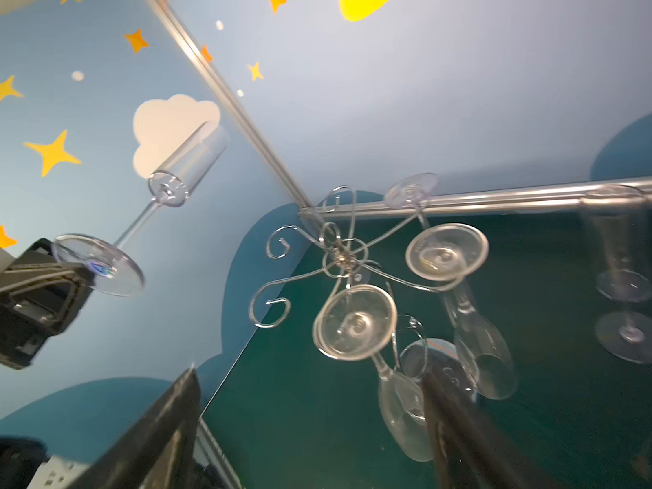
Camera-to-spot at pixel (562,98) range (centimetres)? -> Close to 45.2 cm.
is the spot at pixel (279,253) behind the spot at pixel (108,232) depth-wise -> Yes
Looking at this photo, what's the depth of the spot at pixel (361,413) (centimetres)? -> The depth is 55.1 cm.
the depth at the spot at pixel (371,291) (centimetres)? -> 26.0 cm.
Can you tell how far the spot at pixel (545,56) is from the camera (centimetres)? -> Close to 42.1 cm.
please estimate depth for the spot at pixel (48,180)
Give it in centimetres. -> The camera is 57.7 cm from the spot at pixel (48,180).
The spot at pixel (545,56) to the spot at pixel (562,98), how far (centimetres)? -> Just about 7.3 cm.
